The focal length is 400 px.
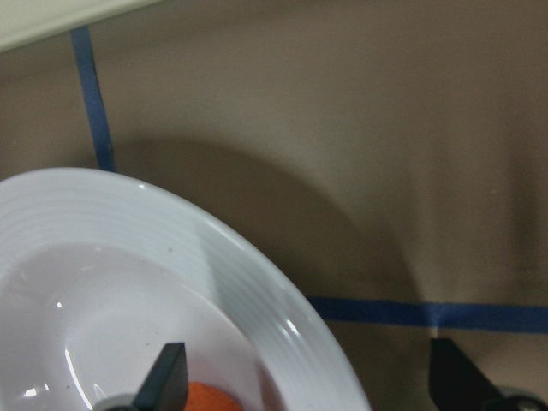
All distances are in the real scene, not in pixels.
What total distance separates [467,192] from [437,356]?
2.30 inches

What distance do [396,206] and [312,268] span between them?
4.0 centimetres

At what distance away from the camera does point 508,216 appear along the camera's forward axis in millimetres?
125

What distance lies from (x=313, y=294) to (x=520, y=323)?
71 mm

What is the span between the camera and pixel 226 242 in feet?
0.412

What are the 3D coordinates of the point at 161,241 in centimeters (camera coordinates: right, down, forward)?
(-4.1, 1.4, 13.9)

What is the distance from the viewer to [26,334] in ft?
0.653

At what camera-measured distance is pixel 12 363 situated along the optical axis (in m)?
0.204

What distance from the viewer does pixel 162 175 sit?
167 mm

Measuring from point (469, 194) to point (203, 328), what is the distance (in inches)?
4.63

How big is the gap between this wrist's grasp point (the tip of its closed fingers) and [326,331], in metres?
0.043

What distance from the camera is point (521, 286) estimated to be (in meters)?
0.128

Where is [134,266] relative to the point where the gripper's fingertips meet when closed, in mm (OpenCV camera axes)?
(-73, -33, 10)

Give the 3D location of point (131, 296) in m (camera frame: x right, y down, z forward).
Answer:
(-0.068, 0.043, 0.181)

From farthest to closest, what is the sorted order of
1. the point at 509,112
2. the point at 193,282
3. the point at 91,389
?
the point at 91,389 > the point at 193,282 > the point at 509,112

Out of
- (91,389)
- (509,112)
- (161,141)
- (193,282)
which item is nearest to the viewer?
(509,112)

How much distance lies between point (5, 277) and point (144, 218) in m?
0.097

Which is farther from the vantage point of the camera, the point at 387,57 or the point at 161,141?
the point at 161,141

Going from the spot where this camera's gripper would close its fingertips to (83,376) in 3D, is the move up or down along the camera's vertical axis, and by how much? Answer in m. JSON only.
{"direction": "down", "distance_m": 0.031}

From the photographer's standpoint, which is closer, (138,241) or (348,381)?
(348,381)

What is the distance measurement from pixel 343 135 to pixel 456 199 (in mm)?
42

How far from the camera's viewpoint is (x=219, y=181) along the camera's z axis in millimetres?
157

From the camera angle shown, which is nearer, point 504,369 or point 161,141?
point 504,369

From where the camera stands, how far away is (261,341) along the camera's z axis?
0.133 m

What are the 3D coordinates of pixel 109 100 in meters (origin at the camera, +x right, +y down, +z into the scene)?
(-0.072, -0.043, 0.167)

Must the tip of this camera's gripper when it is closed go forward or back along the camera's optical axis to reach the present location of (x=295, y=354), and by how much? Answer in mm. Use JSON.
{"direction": "back", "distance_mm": 31}

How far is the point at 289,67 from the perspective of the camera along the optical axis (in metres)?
0.137
